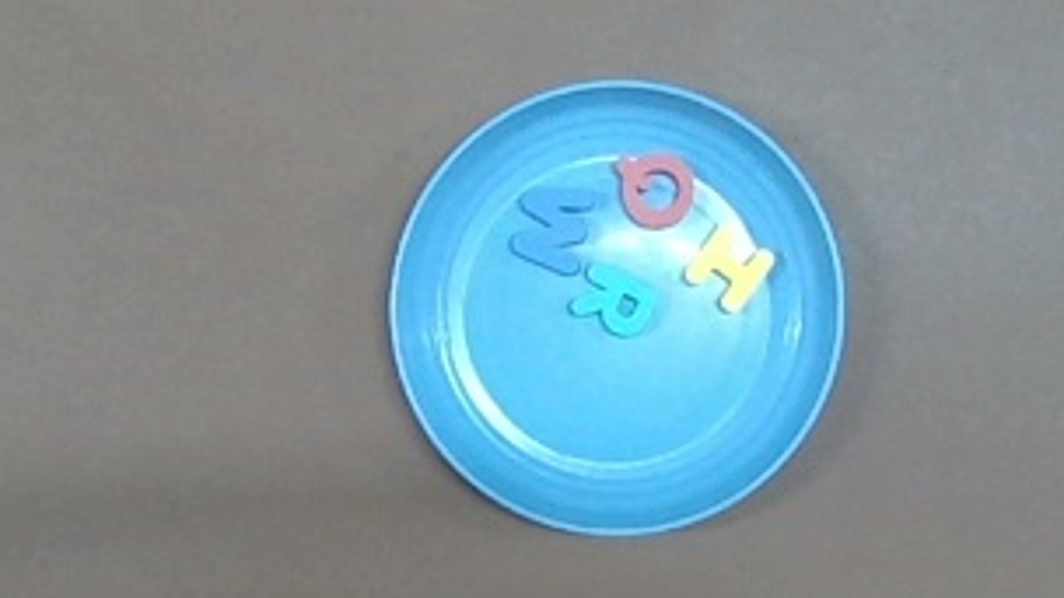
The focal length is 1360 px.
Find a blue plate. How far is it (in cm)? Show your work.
Location: (610, 417)
Edges: (390, 309), (845, 309)
Apparent size = 845 - 390 = 455 px
Actual size ≈ 19.9 cm
Distance = focal length · actual size / apparent size = 1360 · 19.9 / 455 = 59.5 cm
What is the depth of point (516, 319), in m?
0.613
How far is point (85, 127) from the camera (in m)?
0.622
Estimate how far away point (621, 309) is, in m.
0.608
